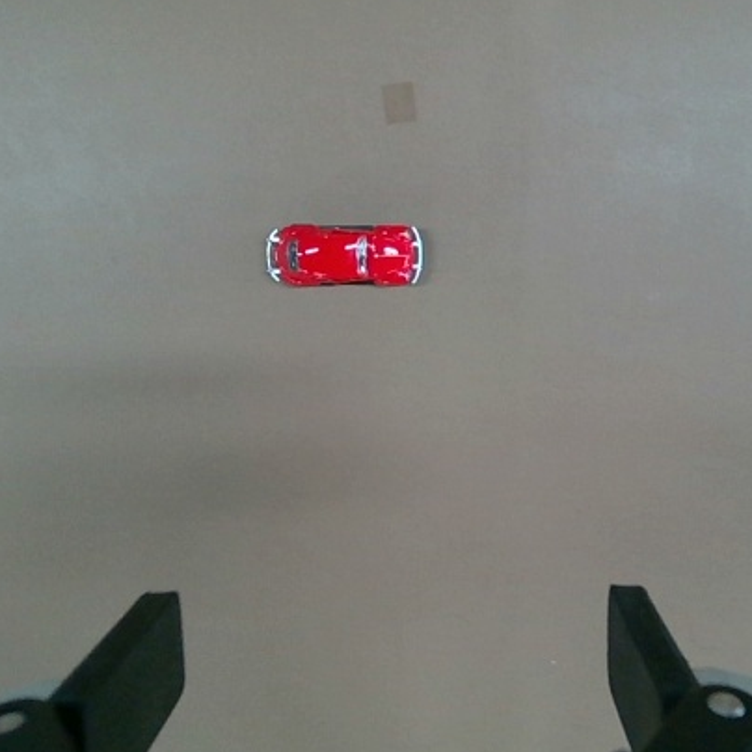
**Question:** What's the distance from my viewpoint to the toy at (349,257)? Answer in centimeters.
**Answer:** That's 53.4cm.

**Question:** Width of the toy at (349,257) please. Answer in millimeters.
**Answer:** Something like 41mm.

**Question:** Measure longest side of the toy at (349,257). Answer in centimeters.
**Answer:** It's about 11.9cm long.

